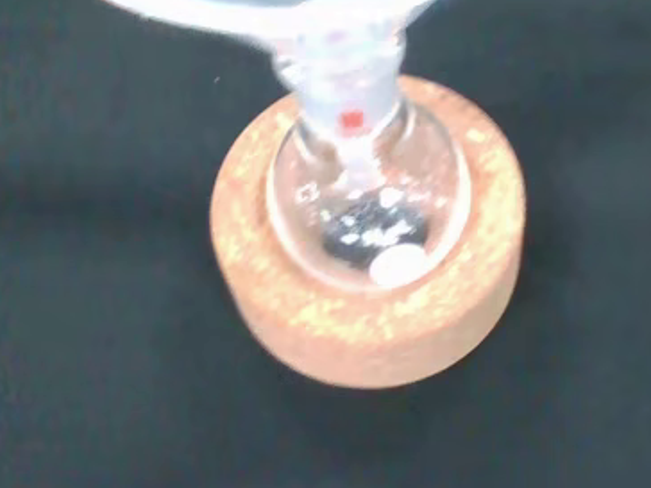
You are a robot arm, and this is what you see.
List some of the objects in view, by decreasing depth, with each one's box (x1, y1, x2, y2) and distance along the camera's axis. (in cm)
- round cork ring: [211, 77, 526, 388]; 25.7 cm
- glass round-bottom flask: [266, 27, 470, 293]; 25.2 cm

